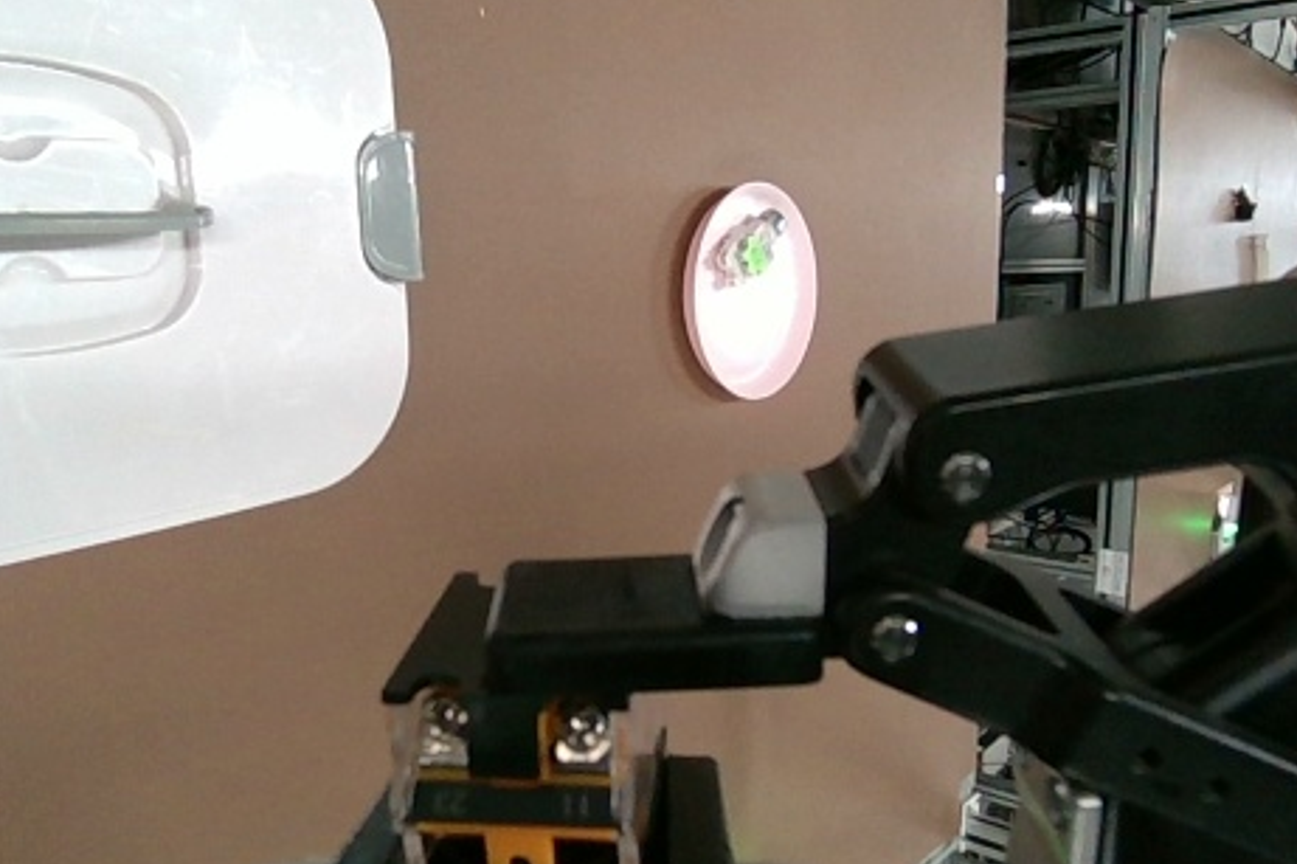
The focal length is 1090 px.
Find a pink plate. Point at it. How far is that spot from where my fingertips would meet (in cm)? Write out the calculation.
Where the fingertips would meet: at (551, 855), depth ~ 16.4 cm
Pink plate: at (752, 263), depth ~ 92.1 cm
Forward = object depth - fingertip depth = 92.1 - 16.4 = 75.7 cm
Right of the fingertips ~ 12.2 cm
Down from the fingertips ~ -21.4 cm
Distance = sqrt(forward**2 + right**2 + down**2) = sqrt(75.7**2 + 12.2**2 + (-21.4)**2) = 79.6 cm
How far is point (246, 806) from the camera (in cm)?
62.2
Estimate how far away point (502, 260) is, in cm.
73.3
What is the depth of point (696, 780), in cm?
15.2
